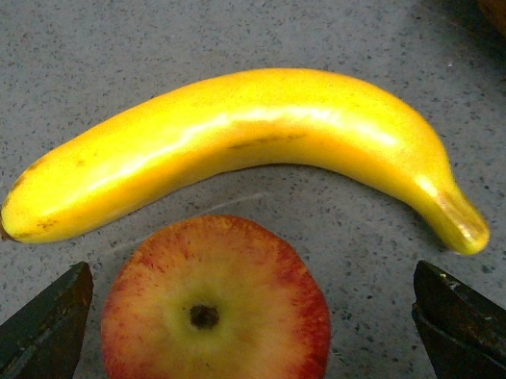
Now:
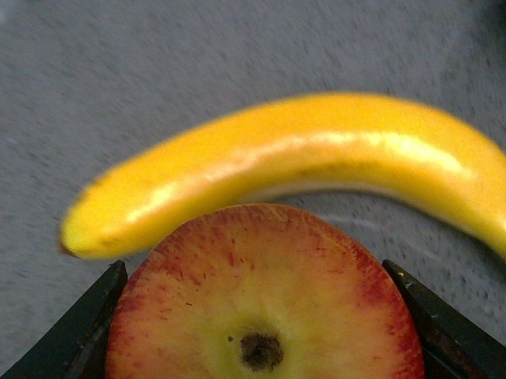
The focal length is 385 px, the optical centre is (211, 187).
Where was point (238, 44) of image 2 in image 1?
[181, 27]
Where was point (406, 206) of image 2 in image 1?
[342, 177]
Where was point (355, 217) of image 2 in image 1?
[294, 190]
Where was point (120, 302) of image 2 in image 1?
on the gripper
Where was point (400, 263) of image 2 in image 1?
[336, 231]
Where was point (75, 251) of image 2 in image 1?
[16, 236]
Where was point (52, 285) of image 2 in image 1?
out of view
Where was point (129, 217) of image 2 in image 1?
[65, 199]
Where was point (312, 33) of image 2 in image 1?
[254, 13]
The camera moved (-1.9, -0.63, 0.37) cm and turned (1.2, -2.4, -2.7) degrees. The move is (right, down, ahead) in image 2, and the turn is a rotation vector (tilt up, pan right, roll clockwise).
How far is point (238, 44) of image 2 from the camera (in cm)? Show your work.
In image 1: (181, 27)
Lens distortion: small
Without the rotation = (181, 27) rotated by (-1.2, 2.4, 2.7) degrees = (205, 36)
Shift in x = 205 - 238 = -33 px
Pixels from centre = 205 - 211 = -6 px
Depth = (focal length * move right - pixels from centre * move ahead) / shift = (385 * (-1.9) - (-6) * 0.37) / (-33) = (-731.5 - (-2.22)) / (-33) = -729.28 / (-33) = 22.1 cm
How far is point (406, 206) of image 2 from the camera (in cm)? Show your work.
In image 1: (342, 177)
Lens distortion: small
Without the rotation = (342, 177) rotated by (-1.2, 2.4, 2.7) degrees = (360, 192)
Shift in x = 360 - 406 = -46 px
Pixels from centre = 360 - 211 = 149 px
Depth = (focal length * move right - pixels from centre * move ahead) / shift = (385 * (-1.9) - 149 * 0.37) / (-46) = (-731.5 - 55.13) / (-46) = -786.63 / (-46) = 17.1 cm
